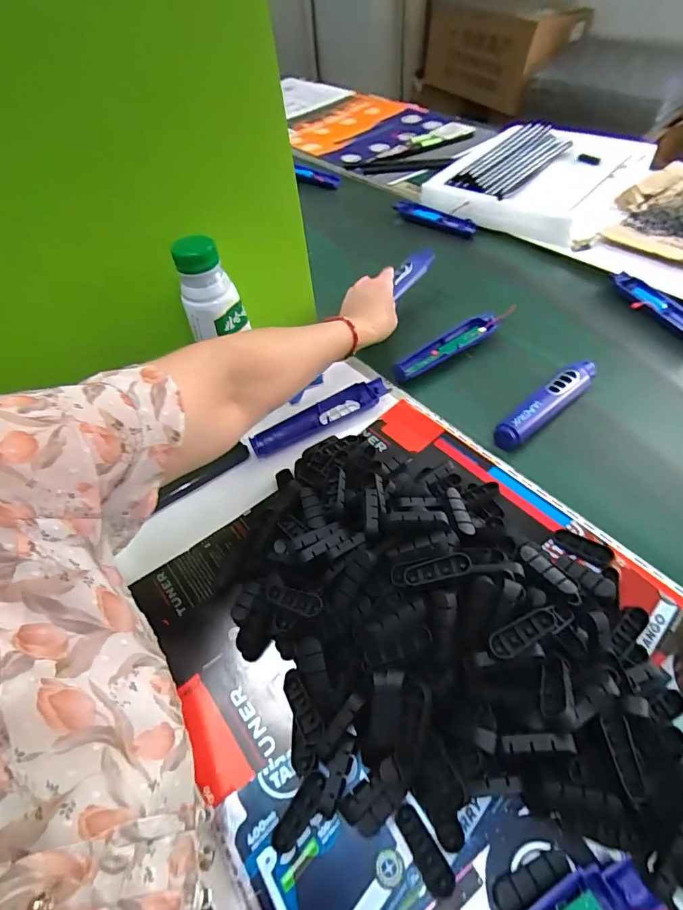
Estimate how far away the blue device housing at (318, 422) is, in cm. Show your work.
Opposite edges: (252, 451), (385, 384)
True span ≈ 17.1 cm
Apparent span = √((385 - 252)² + (451 - 384)²) = 149 px
Focal length ≈ 450 px
Depth = focal length · true span / apparent span = 450 · 17.1 / 149 = 51.6 cm
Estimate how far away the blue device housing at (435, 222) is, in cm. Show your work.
Opposite edges: (394, 207), (476, 231)
True span ≈ 15.7 cm
Apparent span = √((476 - 394)² + (231 - 207)²) = 85 px
Depth = focal length · true span / apparent span = 450 · 15.7 / 85 = 83.1 cm
